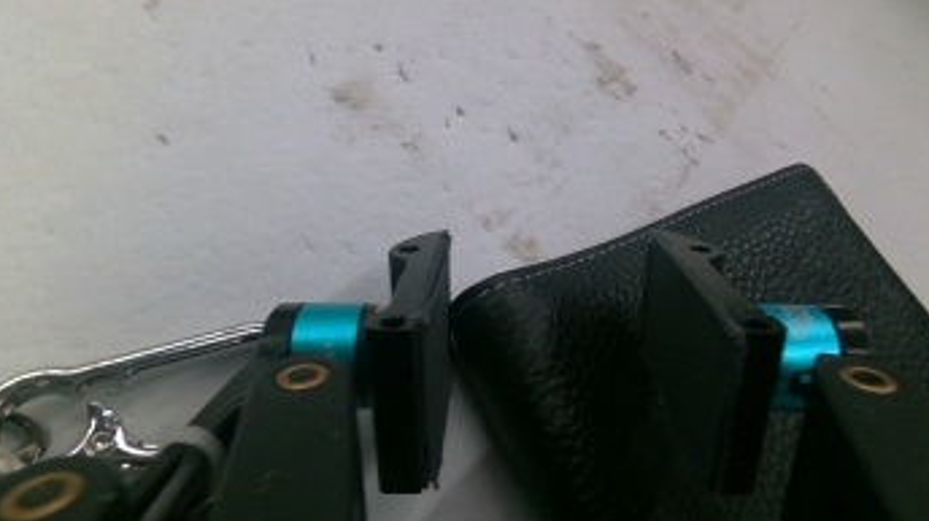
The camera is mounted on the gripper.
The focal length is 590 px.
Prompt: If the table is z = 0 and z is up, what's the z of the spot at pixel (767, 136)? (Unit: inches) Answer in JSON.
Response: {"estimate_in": 0.0}

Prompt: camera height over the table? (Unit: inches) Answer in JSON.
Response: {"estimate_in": 4.0}

